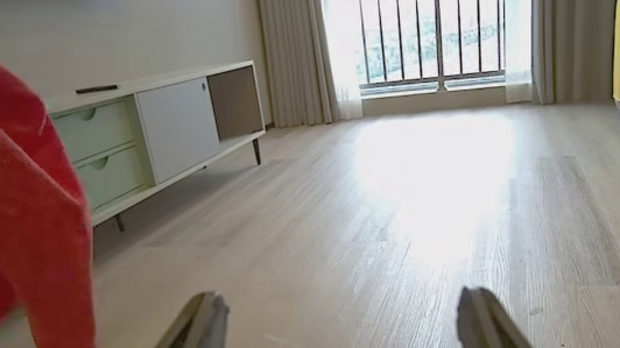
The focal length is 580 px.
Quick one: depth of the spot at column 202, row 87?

approx. 225 cm

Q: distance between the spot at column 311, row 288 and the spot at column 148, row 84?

approx. 93 cm

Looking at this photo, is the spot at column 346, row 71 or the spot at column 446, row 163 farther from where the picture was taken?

the spot at column 346, row 71

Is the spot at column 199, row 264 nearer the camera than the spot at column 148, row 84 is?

yes

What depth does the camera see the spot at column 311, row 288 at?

approx. 140 cm

